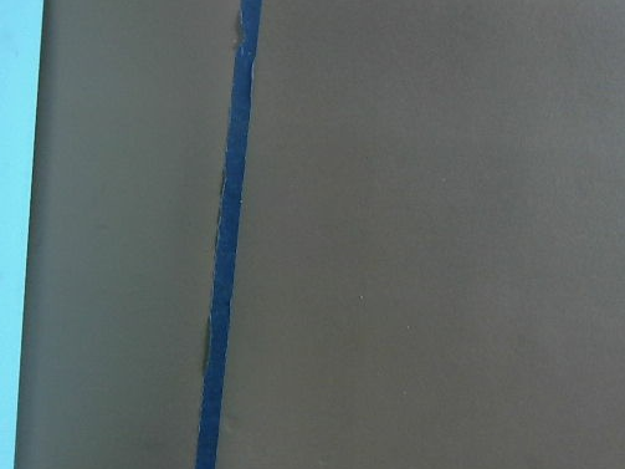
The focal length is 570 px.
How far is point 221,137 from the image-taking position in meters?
0.285

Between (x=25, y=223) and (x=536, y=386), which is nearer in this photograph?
(x=25, y=223)

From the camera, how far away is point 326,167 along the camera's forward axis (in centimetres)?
28.7

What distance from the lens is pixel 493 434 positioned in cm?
29.7

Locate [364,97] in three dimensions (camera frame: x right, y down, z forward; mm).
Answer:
(26, -68, 286)

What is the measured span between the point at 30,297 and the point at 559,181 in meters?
0.273

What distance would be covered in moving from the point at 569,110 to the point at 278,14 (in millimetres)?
151

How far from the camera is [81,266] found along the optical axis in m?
0.285

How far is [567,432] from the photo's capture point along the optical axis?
298 millimetres

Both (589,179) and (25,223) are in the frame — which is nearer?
(25,223)

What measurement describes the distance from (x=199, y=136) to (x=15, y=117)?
0.275ft

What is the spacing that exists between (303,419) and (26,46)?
22.1 centimetres

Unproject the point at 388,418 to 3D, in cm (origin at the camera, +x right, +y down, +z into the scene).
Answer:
(3.8, 9.4, 29.4)

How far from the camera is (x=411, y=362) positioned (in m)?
0.294

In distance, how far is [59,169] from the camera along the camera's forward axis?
0.282 metres

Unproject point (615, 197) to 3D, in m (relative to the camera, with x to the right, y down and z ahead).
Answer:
(0.150, -0.019, 0.294)

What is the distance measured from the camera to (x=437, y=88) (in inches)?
11.32

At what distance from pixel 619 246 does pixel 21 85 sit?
0.295 m

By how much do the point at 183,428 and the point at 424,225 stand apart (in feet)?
0.526

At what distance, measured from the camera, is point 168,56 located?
0.925 ft
